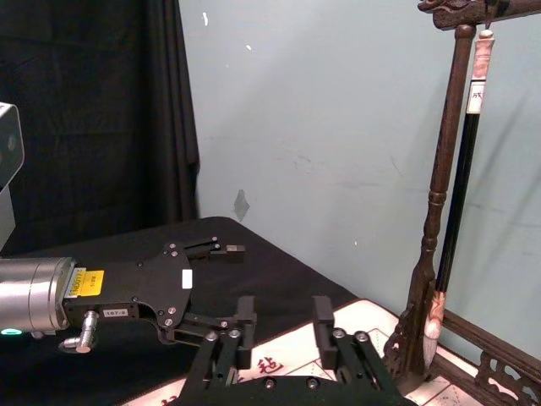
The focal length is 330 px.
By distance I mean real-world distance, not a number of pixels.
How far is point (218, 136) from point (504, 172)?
2.062 feet

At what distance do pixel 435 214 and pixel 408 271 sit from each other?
18.8 cm

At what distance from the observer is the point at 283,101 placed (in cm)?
59.3

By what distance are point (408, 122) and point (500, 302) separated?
22.8cm

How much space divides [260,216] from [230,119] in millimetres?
234

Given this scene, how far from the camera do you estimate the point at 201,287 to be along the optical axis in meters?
0.50

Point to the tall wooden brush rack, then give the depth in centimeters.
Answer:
(437,211), 27.5 centimeters

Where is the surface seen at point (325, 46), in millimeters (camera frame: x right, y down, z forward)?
(81, -235, 490)

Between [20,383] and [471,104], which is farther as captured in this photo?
[20,383]

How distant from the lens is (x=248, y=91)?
0.68 meters

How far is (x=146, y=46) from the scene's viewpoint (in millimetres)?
803

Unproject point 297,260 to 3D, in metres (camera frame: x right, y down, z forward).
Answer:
(0.045, 0.097, 0.577)

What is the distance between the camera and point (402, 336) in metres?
0.31

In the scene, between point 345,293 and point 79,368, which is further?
point 345,293

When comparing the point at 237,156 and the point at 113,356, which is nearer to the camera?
the point at 113,356

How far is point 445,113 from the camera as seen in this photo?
0.25 m

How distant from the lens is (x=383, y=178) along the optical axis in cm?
45.8

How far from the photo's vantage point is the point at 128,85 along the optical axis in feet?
2.69
